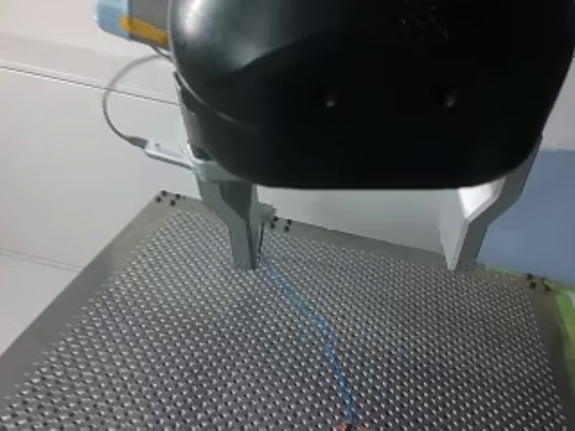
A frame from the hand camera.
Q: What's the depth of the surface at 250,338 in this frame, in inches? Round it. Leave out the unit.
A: 32
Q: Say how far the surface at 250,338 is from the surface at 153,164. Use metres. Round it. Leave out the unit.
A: 0.98
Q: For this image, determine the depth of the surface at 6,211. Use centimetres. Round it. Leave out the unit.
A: 187
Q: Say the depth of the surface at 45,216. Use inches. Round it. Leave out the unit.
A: 73
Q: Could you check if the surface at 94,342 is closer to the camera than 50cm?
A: No
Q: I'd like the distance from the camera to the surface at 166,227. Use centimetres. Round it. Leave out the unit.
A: 105
